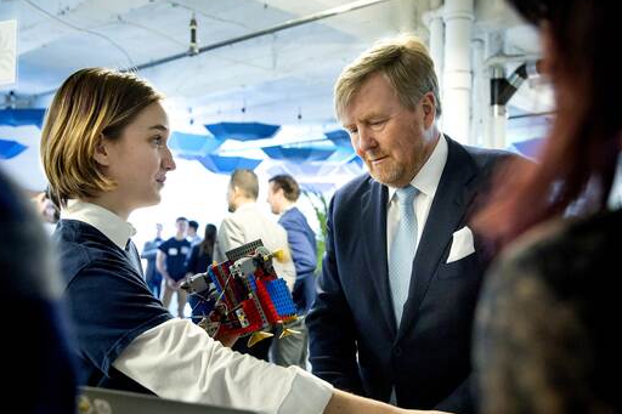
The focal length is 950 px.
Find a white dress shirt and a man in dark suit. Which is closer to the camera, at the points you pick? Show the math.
White dress shirt: pixel (208, 359), depth ≈ 144.5 cm
Man in dark suit: pixel (399, 242), depth ≈ 195.8 cm
Comparison: 144.5 < 195.8
Answer: white dress shirt
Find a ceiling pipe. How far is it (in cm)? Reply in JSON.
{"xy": [331, 12], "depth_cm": 382.5}
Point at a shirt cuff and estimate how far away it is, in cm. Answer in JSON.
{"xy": [303, 402], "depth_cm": 144.5}
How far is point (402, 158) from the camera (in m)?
1.95
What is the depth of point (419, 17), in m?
4.51
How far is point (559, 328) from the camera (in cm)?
81.0
